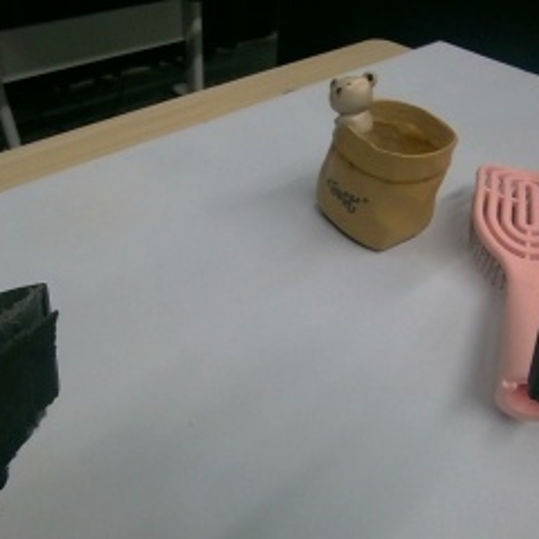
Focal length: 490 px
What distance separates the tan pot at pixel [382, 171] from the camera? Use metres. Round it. 0.30 metres.
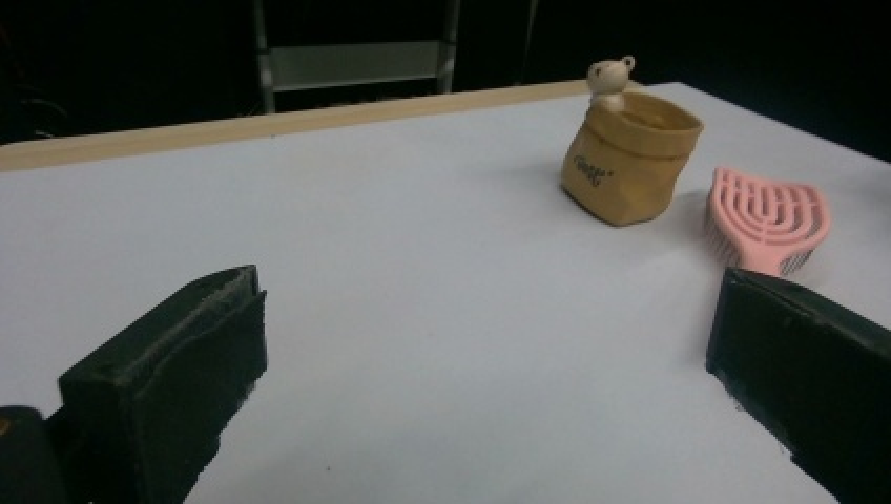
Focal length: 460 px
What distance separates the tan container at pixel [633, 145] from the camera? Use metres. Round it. 0.30 metres.
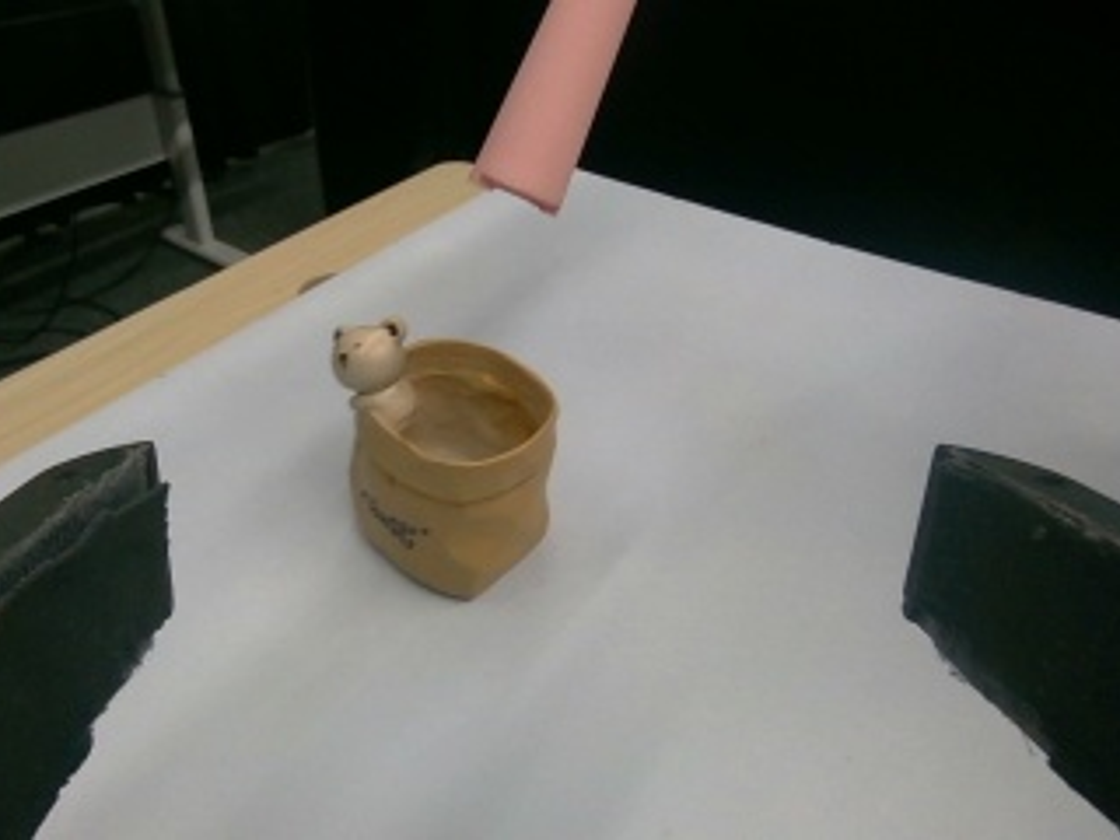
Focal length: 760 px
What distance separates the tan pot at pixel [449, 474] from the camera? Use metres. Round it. 0.26 metres.
